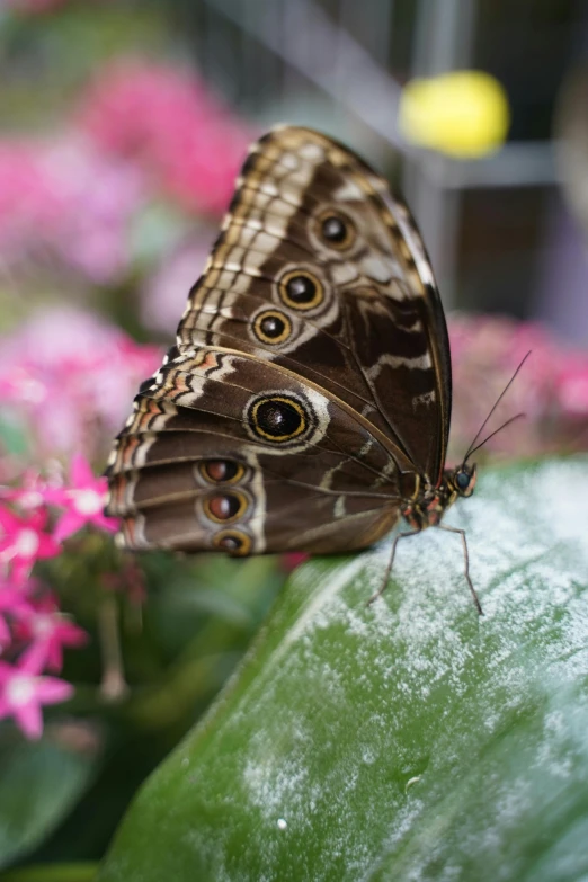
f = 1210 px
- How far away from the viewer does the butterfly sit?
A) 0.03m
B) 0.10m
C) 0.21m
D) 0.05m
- C
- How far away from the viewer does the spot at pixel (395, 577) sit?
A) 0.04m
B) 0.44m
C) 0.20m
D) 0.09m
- C
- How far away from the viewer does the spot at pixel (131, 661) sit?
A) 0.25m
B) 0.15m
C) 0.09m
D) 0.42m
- A
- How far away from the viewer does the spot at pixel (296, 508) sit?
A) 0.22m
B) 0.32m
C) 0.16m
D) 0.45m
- A
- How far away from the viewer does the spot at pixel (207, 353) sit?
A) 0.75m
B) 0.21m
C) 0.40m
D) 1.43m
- B
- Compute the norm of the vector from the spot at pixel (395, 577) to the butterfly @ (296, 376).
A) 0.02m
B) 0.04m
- B
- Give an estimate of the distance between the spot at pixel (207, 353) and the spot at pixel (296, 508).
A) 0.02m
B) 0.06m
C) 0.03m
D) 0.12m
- C
